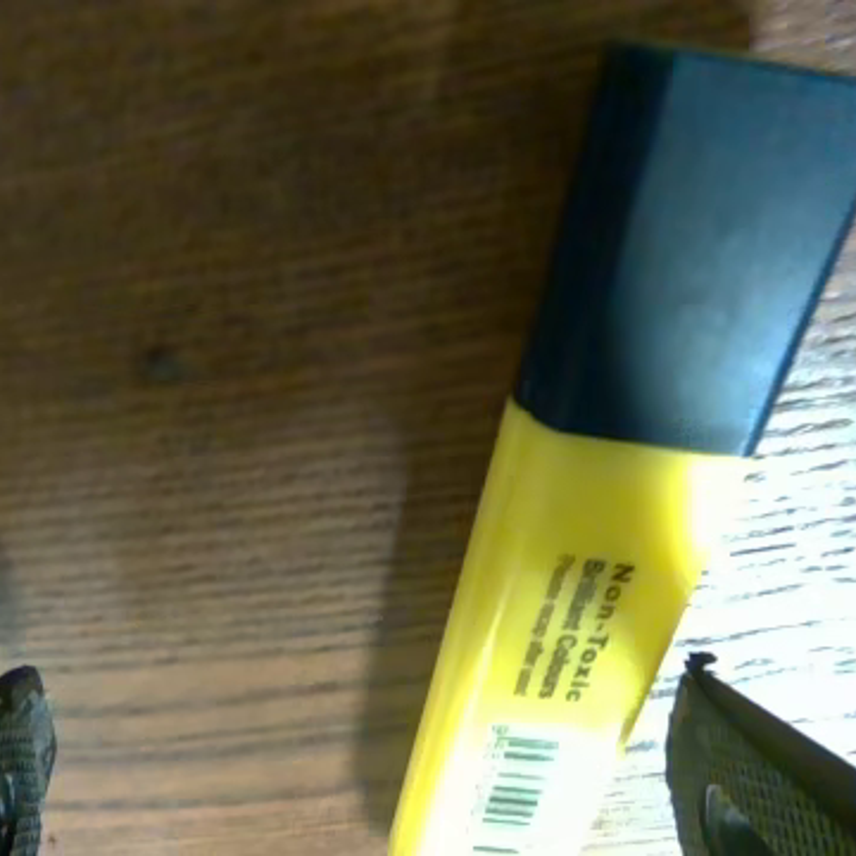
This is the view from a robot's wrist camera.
Pointing the fingers straight at the highlighter near [735, 143] calls for a shift of 0.031 meters to the right and 0.066 meters up.
